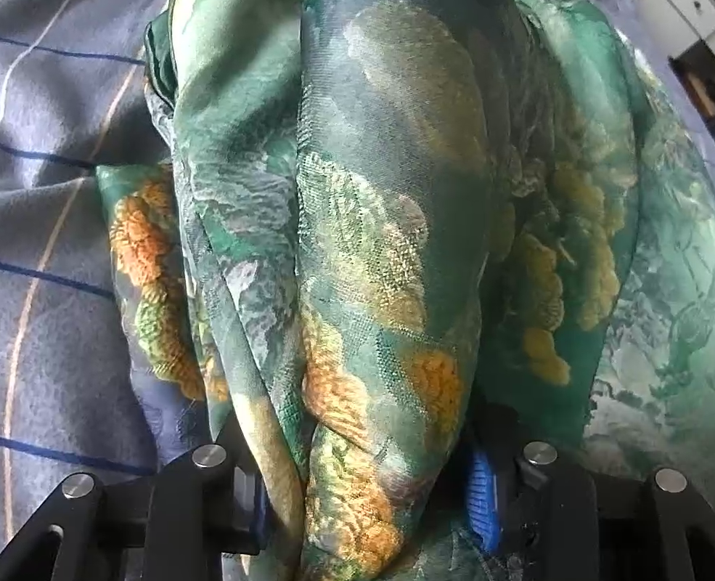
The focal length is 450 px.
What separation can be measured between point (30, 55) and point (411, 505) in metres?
0.188

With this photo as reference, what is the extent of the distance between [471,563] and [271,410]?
0.056 metres

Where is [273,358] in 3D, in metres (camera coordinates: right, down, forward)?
(-0.016, 0.013, 0.082)

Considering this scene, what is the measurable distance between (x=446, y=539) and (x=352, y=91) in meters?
0.091

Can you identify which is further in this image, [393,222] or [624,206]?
[624,206]

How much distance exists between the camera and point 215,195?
0.089m

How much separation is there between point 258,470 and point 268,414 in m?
0.011

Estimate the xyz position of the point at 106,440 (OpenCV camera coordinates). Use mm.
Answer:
(-66, 40, 100)

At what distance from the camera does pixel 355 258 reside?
2.89 inches

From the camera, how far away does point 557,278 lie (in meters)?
0.120

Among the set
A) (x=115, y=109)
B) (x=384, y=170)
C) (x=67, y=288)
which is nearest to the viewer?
(x=384, y=170)

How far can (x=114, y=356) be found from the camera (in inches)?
4.29

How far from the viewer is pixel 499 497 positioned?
0.073 meters

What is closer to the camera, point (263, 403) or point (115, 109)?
point (263, 403)

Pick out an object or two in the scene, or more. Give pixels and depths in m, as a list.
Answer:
- green garment (396, 182): 0.071 m

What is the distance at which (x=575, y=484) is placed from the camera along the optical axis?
0.224 ft

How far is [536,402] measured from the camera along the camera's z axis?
0.116m

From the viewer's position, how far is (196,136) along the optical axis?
0.090 m
